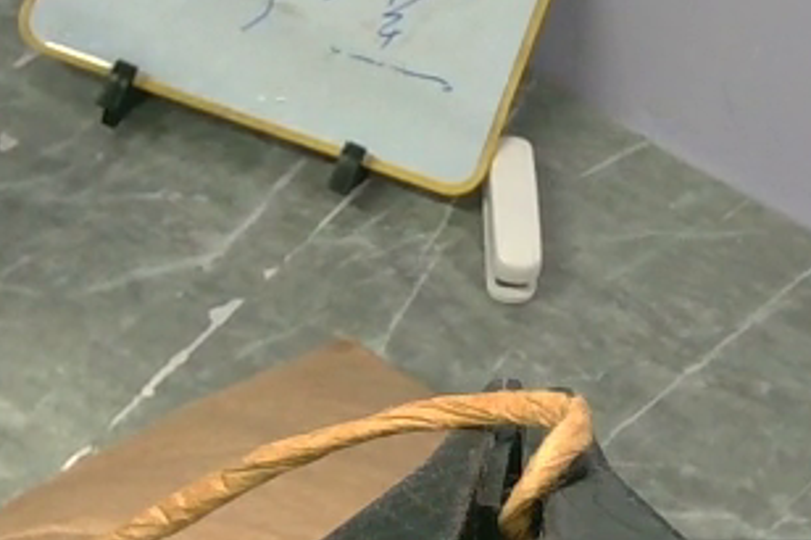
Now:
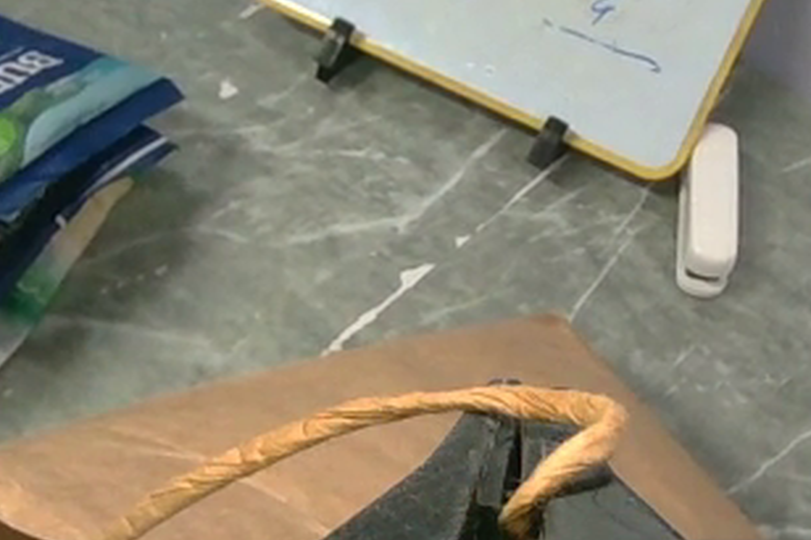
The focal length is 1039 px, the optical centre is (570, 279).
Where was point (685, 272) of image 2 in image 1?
[495, 281]
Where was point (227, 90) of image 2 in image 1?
[6, 143]
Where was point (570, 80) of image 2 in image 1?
[363, 104]
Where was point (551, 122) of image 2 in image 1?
[349, 147]
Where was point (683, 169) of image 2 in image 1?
[483, 183]
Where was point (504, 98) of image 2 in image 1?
[299, 128]
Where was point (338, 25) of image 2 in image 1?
[119, 67]
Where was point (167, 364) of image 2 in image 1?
out of view
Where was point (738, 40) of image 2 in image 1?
[524, 55]
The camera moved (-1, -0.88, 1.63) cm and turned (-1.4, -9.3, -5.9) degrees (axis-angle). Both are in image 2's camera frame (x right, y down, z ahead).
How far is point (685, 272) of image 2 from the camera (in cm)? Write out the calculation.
In image 1: (495, 281)
Lens distortion: small
With the camera's turn undone = (495, 281) rotated by (1.4, 9.3, 5.9) degrees = (665, 257)
Disparity in x = 665 - 685 = -20 px
Pixels from centre = 665 - 570 = 95 px
Depth = (focal length × move right - pixels from centre × move ahead) / disparity = (1039 × (-1) - 95 × 1.63) / (-20) = (-1039 - 154.85) / (-20) = -1193.85 / (-20) = 59.7 cm
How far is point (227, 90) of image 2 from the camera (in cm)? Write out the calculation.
In image 1: (6, 143)
Lens distortion: small
With the camera's turn undone = (6, 143) rotated by (1.4, 9.3, 5.9) degrees = (223, 82)
Disparity in y = 82 - 90 = -8 px, too small to triangulate
Estimated depth ≈ 63.5 cm
